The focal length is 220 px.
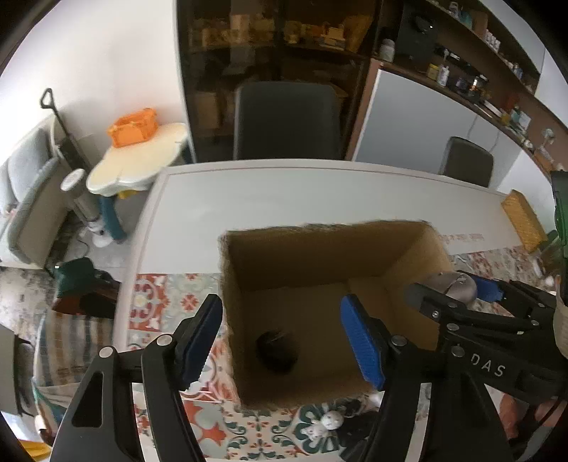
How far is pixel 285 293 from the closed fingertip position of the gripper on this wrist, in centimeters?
17.7

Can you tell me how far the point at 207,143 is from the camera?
1029 millimetres

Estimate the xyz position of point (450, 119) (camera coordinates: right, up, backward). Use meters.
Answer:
(0.882, 0.639, -0.749)

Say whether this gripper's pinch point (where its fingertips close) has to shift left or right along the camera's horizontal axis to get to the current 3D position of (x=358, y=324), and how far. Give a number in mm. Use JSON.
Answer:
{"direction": "right", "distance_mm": 35}

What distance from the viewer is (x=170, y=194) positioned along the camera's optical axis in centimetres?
42.0

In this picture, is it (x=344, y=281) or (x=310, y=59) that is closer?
(x=344, y=281)

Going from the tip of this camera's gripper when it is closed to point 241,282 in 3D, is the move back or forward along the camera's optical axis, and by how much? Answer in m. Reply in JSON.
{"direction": "forward", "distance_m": 0.141}

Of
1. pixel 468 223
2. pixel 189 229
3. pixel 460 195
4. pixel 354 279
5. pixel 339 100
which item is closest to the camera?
pixel 354 279

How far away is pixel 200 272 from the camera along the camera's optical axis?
0.327 metres

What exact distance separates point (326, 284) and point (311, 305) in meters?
0.040

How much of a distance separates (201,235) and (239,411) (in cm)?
28.9

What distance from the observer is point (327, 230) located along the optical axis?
19.7 centimetres

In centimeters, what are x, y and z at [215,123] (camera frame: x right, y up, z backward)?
(-34.5, 61.4, -98.5)

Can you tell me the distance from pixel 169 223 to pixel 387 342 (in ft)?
1.328

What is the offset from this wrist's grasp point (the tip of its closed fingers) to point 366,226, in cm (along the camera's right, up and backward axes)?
(8.4, 5.0, -7.2)

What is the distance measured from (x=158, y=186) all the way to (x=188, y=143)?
2.488 feet

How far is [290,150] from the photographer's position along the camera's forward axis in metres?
0.749

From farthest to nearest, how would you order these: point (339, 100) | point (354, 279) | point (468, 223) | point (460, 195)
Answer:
point (339, 100) → point (460, 195) → point (468, 223) → point (354, 279)

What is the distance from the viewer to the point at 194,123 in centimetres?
91.4

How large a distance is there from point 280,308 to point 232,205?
22.2cm

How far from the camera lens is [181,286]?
31.1 centimetres

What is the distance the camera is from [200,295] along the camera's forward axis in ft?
1.002

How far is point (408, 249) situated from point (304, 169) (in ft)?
1.052

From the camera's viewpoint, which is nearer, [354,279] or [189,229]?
[354,279]

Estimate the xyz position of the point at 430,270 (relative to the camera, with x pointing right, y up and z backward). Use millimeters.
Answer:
(172, -34, -208)

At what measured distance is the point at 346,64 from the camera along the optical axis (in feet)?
2.520

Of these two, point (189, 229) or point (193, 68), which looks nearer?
point (189, 229)
